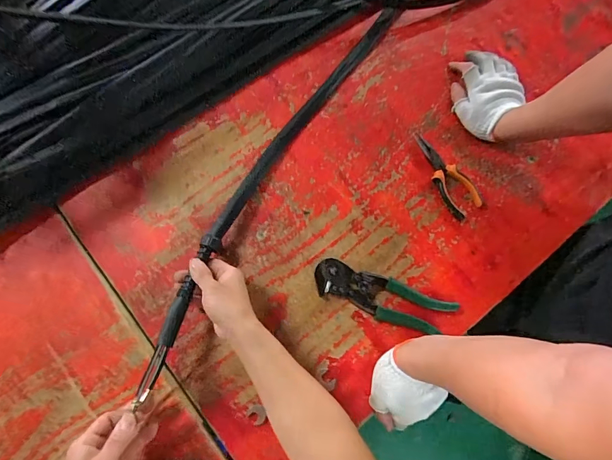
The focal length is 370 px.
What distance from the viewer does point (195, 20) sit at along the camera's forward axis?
57.8 cm

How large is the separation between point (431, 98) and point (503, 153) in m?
0.156

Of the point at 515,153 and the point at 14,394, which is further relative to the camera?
the point at 515,153

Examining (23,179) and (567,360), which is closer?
(567,360)

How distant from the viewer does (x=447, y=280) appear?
0.590 metres

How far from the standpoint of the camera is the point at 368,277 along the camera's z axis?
575mm

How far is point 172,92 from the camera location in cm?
59.8

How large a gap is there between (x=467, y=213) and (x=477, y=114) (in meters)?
0.161

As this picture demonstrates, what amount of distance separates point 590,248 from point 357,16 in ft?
1.808

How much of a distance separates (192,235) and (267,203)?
0.432 feet

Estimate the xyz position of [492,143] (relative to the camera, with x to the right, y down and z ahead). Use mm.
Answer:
(316, -147, 626)

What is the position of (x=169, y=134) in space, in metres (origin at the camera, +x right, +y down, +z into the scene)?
(-0.229, -0.160, 0.619)

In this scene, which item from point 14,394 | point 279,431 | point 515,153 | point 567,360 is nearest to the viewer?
point 567,360

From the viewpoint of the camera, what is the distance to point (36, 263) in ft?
1.871

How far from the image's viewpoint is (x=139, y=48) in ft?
1.866

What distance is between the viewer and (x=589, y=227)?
621 mm

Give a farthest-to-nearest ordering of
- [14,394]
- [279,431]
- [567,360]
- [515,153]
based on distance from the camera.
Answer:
[515,153] > [14,394] > [279,431] > [567,360]

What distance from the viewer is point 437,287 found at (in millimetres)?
588

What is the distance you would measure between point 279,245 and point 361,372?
23.1cm

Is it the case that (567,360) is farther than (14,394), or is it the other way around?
(14,394)

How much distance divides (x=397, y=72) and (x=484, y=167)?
0.738ft

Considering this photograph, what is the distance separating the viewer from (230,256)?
0.585 meters

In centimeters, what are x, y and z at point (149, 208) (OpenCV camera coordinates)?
(-25.2, -3.4, 59.6)
